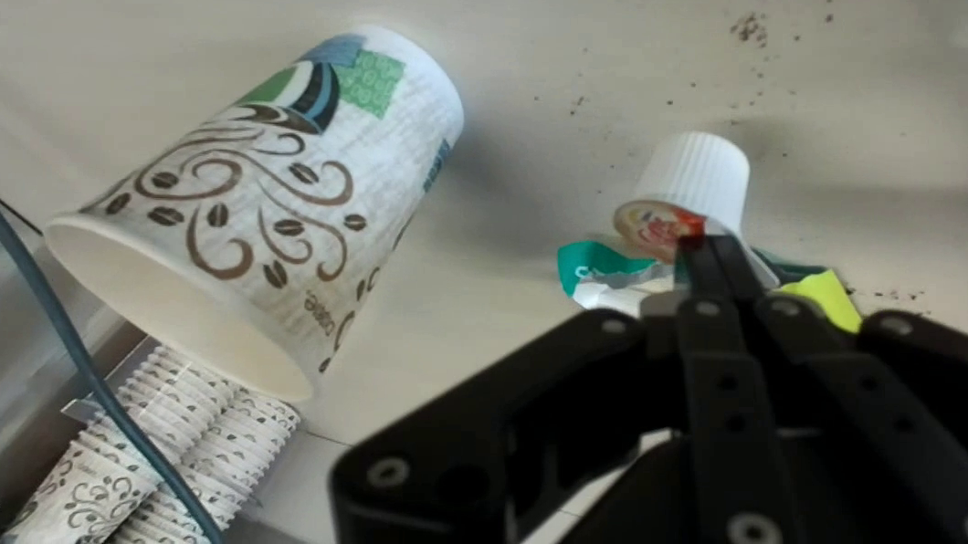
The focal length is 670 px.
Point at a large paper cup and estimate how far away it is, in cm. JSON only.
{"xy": [235, 241], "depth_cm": 17.4}
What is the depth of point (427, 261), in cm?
36.0
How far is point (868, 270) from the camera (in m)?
0.234
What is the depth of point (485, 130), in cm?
25.8
